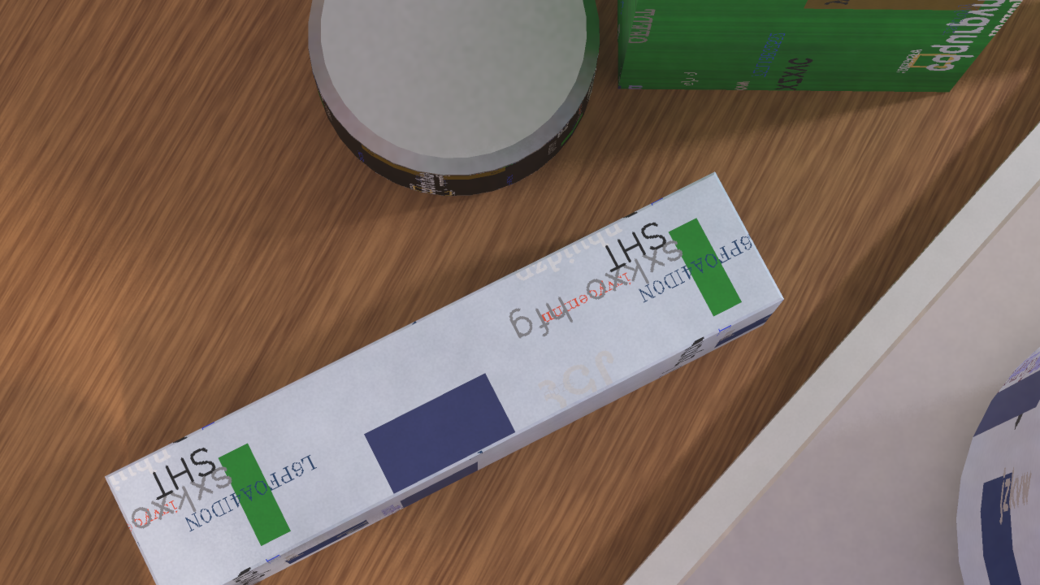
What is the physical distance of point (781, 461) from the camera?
1.945ft

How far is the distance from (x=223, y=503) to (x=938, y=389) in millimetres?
295

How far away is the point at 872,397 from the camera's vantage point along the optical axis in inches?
11.96

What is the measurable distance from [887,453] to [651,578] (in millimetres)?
290

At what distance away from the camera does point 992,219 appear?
607 millimetres

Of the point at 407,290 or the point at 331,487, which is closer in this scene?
the point at 331,487

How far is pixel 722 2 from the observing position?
54.6cm

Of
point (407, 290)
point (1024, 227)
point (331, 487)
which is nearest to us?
point (1024, 227)

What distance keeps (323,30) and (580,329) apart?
116mm

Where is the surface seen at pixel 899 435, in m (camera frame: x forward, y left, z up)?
(0.303, -0.056, -0.021)

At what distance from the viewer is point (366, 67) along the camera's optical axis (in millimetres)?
593

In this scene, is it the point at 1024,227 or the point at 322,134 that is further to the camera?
the point at 322,134

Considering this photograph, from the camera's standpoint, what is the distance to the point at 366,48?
594mm

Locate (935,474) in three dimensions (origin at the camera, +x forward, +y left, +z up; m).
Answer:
(0.302, -0.061, -0.027)

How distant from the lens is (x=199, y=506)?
559 millimetres

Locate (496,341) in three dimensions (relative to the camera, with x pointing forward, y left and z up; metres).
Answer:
(0.569, 0.007, -0.014)

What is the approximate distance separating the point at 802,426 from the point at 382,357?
0.124 m

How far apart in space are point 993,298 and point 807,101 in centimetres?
32.8

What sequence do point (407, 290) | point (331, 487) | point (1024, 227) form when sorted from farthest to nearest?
1. point (407, 290)
2. point (331, 487)
3. point (1024, 227)

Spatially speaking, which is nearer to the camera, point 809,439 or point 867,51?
point 809,439

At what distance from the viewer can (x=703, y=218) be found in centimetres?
57.6

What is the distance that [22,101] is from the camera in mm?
625

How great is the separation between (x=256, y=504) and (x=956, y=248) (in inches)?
8.54
